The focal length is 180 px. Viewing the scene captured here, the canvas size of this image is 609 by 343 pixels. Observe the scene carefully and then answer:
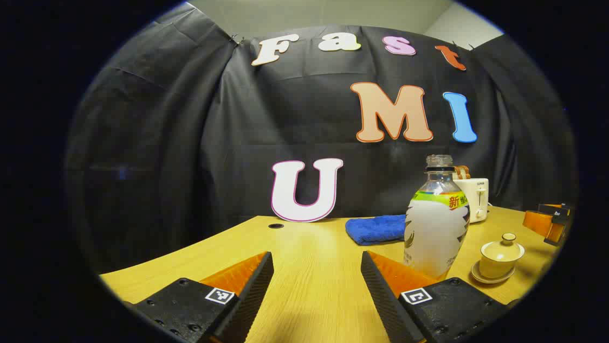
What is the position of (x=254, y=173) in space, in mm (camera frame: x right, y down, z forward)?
(-213, 8, 722)

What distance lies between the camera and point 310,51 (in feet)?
2.335

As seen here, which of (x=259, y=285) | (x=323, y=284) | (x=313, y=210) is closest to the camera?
(x=259, y=285)

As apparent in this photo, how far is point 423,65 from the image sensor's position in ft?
2.029

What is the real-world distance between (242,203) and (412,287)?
739 mm

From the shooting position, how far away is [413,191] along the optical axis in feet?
2.093

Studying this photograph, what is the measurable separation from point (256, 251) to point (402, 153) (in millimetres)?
670

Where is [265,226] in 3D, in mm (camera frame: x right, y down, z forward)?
(-132, 204, 535)

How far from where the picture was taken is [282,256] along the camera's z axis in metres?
0.309

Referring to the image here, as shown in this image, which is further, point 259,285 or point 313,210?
point 313,210

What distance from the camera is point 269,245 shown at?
0.367m

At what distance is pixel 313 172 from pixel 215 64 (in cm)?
91.5

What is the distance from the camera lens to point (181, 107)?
0.625 metres

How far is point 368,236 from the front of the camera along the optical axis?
351 mm

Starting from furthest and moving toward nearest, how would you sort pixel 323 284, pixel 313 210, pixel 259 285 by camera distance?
pixel 313 210, pixel 323 284, pixel 259 285

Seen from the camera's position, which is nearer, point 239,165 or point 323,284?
point 323,284

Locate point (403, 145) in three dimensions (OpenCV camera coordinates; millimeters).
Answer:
(420, -132, 643)

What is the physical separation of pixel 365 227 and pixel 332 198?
214 mm

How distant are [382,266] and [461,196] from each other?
88 millimetres

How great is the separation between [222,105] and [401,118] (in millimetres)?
839

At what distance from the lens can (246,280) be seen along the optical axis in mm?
88

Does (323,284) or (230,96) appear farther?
(230,96)

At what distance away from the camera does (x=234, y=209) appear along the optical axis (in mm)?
718
